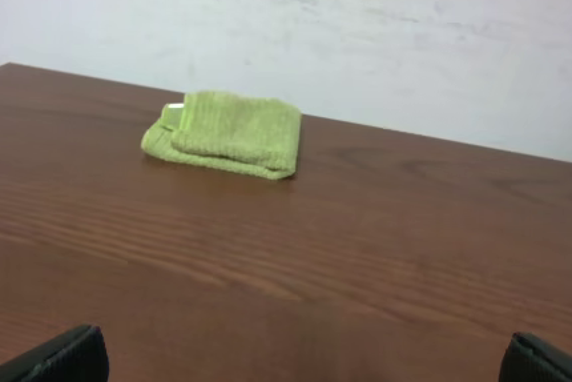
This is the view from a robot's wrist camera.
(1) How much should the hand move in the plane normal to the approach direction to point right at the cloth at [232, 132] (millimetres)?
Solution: left: 78 / down: 74
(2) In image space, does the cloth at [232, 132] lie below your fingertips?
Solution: no
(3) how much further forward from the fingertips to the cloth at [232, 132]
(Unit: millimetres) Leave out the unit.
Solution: 394
